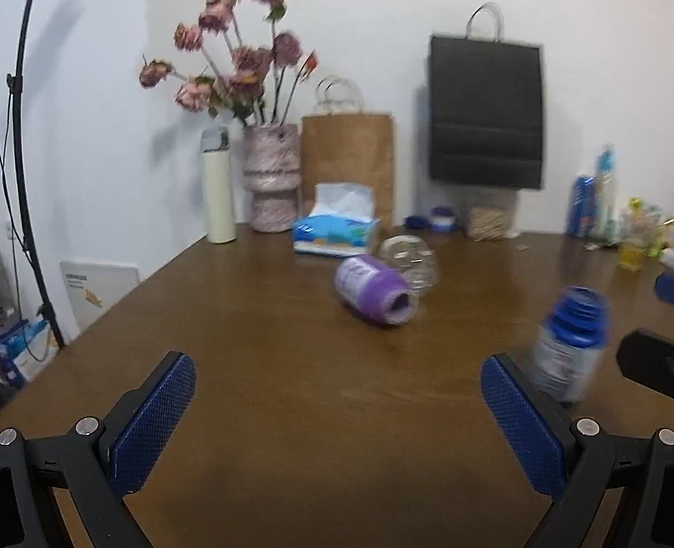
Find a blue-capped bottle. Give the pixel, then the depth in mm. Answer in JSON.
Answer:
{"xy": [570, 346], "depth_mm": 224}

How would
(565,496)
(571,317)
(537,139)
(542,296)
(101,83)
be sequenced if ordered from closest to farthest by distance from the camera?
(565,496) < (571,317) < (542,296) < (537,139) < (101,83)

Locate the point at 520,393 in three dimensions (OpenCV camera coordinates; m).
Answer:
(0.053, 0.035, 0.083)

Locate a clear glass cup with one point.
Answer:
(411, 261)

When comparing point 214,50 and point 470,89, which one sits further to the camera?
point 214,50

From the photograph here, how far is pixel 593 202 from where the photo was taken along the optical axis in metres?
0.693

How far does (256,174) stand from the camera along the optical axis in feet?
2.228

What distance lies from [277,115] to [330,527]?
791 mm

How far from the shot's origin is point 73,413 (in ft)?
0.721

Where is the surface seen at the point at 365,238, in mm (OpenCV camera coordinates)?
(47, -59, 564)

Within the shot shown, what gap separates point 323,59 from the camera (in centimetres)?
67.4

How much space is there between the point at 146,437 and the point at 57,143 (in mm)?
1255

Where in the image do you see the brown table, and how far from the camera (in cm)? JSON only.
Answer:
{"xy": [285, 401], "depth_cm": 27.4}

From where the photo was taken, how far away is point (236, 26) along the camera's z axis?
0.637 meters

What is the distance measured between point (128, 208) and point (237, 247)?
51.1 centimetres

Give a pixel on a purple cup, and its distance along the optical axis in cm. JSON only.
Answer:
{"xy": [376, 291], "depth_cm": 36.3}

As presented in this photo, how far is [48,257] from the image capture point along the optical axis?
3.196ft

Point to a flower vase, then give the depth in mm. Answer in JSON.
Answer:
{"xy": [271, 184], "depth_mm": 684}

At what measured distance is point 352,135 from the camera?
0.691 metres

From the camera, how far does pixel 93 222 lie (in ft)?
2.944

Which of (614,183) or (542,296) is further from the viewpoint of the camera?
(614,183)

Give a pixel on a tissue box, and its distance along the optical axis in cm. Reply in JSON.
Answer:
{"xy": [337, 231], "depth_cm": 57.5}

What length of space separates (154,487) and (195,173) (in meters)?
0.799
